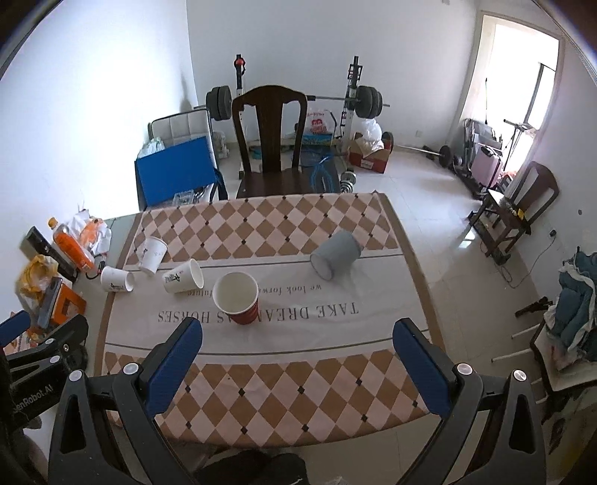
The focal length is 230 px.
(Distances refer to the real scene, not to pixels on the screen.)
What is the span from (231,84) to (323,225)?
2037 mm

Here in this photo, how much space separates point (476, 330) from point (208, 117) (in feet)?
7.211

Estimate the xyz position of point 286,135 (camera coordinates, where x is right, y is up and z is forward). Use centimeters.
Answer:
(-10.2, 118.0, 208.1)

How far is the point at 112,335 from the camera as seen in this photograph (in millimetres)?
435

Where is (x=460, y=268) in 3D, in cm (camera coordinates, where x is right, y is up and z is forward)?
(126.4, -11.8, 145.3)

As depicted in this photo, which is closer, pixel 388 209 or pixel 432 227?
pixel 388 209

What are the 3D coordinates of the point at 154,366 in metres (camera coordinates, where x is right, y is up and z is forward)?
(-0.056, -0.045, 0.070)

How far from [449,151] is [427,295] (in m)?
2.660

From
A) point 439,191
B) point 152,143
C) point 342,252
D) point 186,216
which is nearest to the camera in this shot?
point 342,252

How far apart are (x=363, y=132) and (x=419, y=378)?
2.257 meters

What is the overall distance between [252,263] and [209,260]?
12.0 cm

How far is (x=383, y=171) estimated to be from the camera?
2086mm

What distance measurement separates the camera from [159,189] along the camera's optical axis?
109.8cm

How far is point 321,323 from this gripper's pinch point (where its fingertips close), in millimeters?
390

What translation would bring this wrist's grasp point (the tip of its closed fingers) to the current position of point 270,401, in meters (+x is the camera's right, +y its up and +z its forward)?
(-0.055, -0.260, 0.262)

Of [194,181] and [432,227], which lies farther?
[432,227]

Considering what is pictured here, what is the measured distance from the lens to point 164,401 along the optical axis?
6.8 cm

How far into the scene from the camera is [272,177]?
1356mm

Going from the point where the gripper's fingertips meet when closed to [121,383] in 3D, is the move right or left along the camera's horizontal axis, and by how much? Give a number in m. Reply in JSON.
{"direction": "left", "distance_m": 0.065}

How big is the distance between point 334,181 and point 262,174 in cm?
65.6

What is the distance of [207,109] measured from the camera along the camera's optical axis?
3.554 ft

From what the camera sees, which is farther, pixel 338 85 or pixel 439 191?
pixel 439 191

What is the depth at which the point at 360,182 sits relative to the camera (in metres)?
1.990

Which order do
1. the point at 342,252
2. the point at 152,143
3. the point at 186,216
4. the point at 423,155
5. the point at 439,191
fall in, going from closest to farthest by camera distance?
the point at 342,252
the point at 186,216
the point at 152,143
the point at 439,191
the point at 423,155

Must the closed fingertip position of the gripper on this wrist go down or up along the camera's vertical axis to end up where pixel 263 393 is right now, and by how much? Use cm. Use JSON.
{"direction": "down", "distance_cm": 24.7}

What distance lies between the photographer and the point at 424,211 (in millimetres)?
1814

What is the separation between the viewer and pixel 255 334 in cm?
47.6
